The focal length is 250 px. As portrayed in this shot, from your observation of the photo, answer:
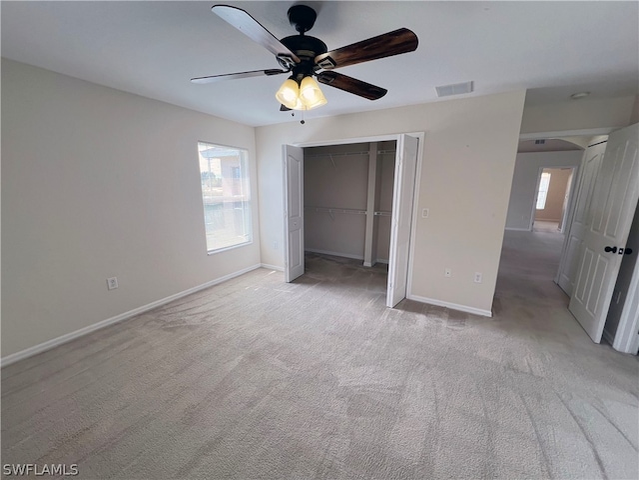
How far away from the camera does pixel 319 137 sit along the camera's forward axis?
3.75 m

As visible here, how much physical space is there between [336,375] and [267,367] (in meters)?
0.58

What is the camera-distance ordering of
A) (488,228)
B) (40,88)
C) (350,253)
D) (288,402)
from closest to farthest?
(288,402) → (40,88) → (488,228) → (350,253)

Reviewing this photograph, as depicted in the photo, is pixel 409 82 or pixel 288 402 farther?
pixel 409 82

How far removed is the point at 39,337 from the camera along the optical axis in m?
2.27

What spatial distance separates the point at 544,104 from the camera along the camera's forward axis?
9.44ft

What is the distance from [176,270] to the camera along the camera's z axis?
3316 millimetres

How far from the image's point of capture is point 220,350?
91.5 inches

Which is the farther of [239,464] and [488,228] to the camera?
[488,228]

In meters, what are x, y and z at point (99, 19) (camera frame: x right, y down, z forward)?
(-1.29, -1.29, 1.50)

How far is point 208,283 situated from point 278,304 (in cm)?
125

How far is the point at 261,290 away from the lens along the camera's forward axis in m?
3.67

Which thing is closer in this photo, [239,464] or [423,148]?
[239,464]

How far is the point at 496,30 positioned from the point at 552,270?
15.8 ft

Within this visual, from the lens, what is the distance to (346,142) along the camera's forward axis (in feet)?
11.6

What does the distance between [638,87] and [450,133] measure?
1556 millimetres

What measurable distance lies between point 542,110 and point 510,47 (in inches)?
69.0

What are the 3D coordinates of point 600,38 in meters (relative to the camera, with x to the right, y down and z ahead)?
(1.77, -1.27, 1.60)

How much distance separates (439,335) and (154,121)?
12.8 ft

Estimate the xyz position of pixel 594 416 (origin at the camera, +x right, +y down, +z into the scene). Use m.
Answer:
(1.81, 1.16, 1.68)

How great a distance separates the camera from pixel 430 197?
3.09 m

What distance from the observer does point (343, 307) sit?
3.16 m

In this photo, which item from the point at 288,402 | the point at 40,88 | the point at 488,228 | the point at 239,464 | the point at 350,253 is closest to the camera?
the point at 239,464
